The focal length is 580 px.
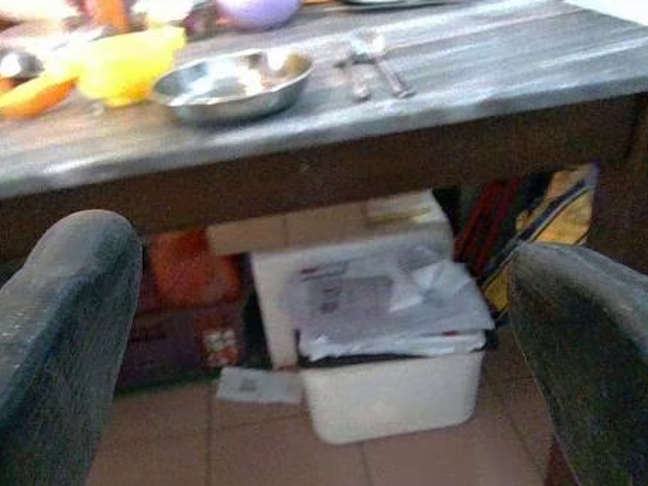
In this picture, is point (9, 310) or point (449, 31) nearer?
point (9, 310)

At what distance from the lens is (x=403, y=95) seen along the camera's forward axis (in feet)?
1.70

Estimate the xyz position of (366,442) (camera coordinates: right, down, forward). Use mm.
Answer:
(77, 370, 1085)

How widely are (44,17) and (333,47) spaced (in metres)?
0.42

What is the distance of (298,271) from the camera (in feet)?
3.62

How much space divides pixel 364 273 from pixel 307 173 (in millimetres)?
545

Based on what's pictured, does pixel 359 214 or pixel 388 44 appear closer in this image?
pixel 388 44

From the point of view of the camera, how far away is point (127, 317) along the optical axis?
0.307 feet

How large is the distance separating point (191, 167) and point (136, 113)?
0.11 meters

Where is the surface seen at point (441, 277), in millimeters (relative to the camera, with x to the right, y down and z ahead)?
(200, 58, 999)

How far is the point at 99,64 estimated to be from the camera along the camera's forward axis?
0.56 metres

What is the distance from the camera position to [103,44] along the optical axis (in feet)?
1.95

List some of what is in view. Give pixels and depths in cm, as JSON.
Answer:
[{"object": "grey wooden counter", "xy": [254, 133], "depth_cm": 48.7}]

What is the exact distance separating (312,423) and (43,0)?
871 mm

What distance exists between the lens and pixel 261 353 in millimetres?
1275

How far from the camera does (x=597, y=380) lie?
7.9 centimetres

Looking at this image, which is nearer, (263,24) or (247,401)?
(263,24)

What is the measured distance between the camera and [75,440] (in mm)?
71
